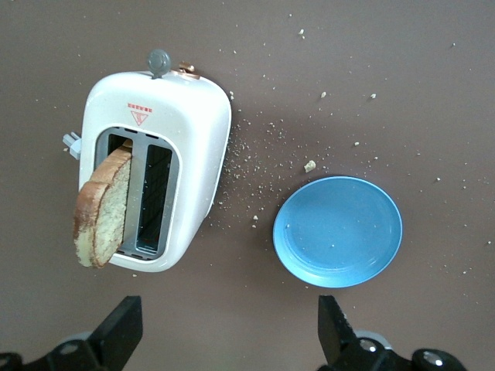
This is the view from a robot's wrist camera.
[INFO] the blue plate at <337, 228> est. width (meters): 0.195
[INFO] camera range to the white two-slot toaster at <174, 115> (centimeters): 28.1
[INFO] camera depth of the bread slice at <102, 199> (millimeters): 259
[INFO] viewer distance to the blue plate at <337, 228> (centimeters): 48.1
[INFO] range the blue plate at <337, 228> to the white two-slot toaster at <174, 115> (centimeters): 32.0
